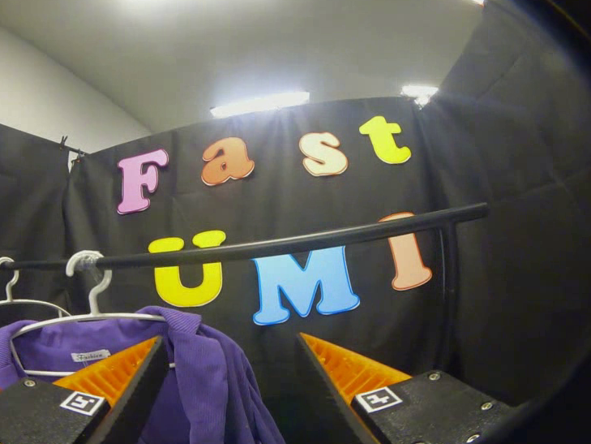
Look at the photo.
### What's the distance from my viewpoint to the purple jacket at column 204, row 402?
9.5 inches.

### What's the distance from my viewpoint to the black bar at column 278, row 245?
9.9 inches.

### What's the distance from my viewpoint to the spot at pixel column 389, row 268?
34.1 inches.

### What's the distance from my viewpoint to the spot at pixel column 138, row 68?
64.8 inches.

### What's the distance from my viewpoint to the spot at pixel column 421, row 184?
38.1 inches.

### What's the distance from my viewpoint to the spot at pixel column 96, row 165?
40.2 inches.

